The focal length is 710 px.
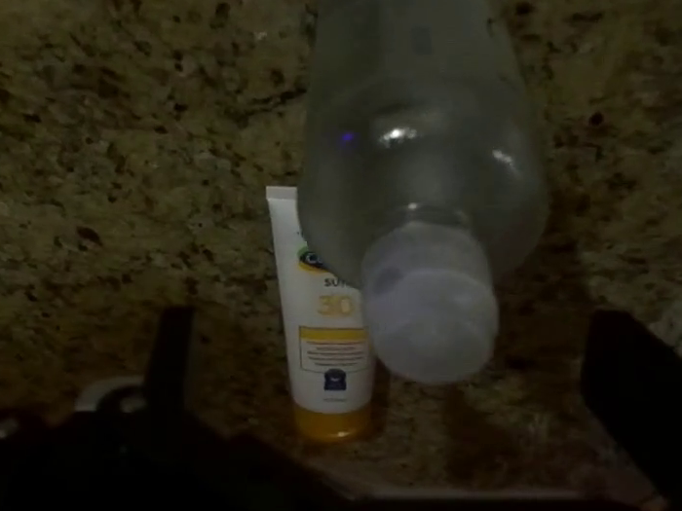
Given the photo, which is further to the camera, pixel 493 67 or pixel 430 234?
pixel 493 67

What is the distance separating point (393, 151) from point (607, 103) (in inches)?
6.32

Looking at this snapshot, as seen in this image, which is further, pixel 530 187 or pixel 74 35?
pixel 74 35

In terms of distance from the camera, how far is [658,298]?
0.366m

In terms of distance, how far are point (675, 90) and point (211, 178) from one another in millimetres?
190

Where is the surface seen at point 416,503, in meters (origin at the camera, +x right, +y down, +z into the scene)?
(0.010, 0.032, 0.095)

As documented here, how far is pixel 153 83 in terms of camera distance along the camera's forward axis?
0.289m

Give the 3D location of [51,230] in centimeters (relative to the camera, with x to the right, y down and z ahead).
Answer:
(-14.8, -1.3, 35.1)

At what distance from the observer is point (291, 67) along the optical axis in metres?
0.282

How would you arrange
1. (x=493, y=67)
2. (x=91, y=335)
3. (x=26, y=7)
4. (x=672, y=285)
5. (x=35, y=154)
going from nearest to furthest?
(x=493, y=67)
(x=26, y=7)
(x=35, y=154)
(x=672, y=285)
(x=91, y=335)

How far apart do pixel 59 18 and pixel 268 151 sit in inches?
3.95

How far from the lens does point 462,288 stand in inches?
5.61

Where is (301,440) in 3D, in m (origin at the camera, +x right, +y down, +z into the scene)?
(-0.027, 0.124, 0.478)

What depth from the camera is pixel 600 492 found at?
1.660 feet

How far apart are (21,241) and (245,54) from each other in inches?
6.56

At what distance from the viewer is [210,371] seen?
0.429 meters

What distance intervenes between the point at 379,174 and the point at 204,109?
0.513 feet

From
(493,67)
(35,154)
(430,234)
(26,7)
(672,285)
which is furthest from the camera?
(672,285)

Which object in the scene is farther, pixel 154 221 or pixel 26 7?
pixel 154 221

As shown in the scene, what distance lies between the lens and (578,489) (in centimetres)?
50.5

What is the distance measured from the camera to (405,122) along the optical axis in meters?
0.164

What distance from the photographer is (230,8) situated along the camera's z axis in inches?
10.45

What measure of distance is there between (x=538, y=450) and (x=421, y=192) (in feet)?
1.173
